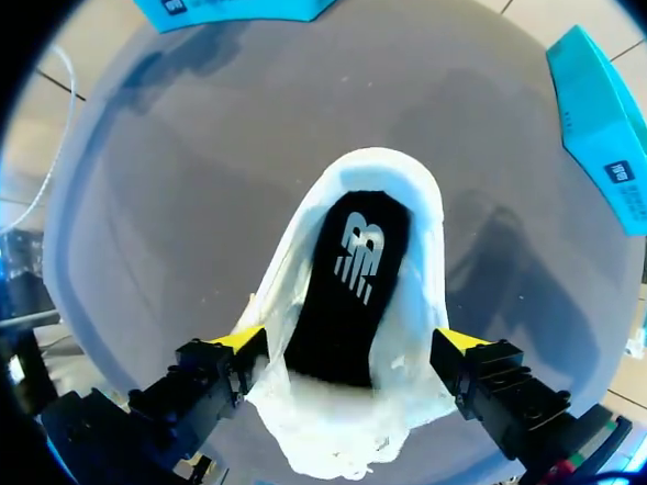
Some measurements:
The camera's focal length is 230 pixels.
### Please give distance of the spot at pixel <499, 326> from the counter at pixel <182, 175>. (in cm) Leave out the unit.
38.0

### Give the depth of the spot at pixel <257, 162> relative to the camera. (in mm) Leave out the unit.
204

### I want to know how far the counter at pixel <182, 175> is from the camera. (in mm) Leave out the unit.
209

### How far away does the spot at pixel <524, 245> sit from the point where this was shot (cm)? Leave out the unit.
18.5

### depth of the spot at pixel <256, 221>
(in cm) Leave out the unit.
20.3

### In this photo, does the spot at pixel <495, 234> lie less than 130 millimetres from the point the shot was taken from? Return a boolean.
false

